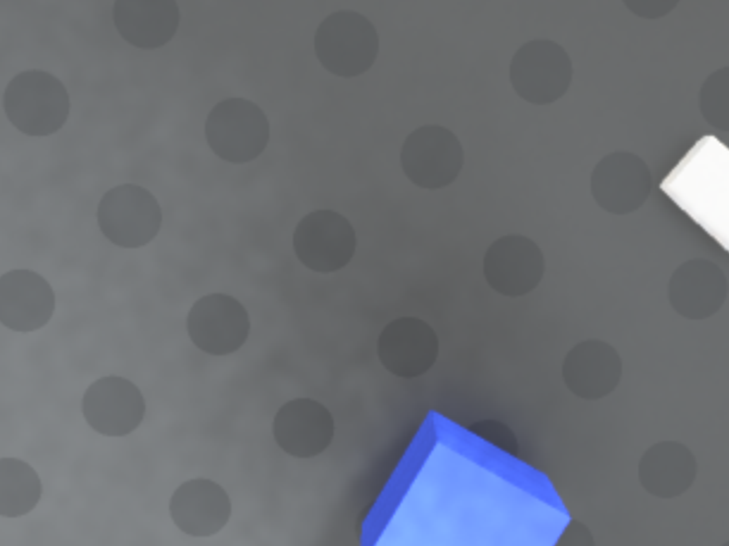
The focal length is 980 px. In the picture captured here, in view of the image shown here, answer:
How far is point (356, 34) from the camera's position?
9.01 inches

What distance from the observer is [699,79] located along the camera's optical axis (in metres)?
0.227

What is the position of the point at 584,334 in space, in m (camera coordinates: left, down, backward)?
(-0.053, 0.015, -0.232)

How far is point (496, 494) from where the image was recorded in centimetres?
20.2

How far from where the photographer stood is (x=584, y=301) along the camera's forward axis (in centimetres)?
23.2

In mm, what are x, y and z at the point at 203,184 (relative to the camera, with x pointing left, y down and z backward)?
(36, -20, -232)

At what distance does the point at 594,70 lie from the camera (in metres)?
0.228

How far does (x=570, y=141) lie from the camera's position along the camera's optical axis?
0.752ft

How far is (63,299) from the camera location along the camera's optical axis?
235 millimetres

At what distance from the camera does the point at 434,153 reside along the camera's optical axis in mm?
230
